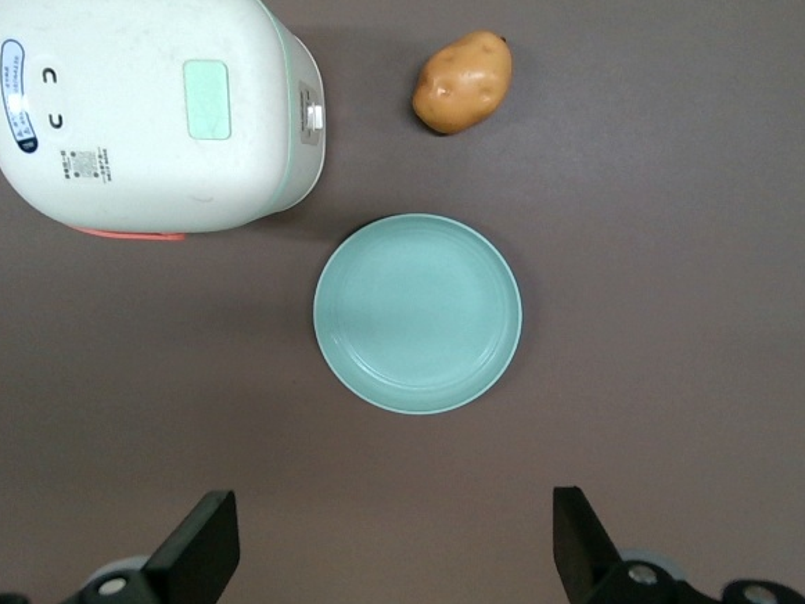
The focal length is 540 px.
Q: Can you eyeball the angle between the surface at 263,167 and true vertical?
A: 39 degrees
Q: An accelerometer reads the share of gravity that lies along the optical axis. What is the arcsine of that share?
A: 76 degrees
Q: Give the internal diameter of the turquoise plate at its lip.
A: 7 inches
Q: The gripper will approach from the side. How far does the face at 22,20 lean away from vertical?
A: 84 degrees
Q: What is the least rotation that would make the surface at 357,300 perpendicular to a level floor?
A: 82 degrees
